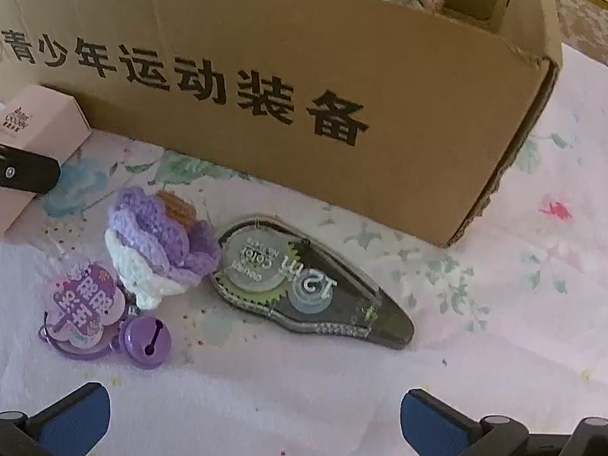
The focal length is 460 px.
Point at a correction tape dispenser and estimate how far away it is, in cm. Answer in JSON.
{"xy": [302, 288], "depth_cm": 17.3}
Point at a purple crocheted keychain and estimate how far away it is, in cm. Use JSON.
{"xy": [157, 239], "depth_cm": 15.5}
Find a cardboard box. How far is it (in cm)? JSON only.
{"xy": [272, 110], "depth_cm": 16.2}
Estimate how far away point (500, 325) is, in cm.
17.2
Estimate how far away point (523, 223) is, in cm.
19.1
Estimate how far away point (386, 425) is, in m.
0.159
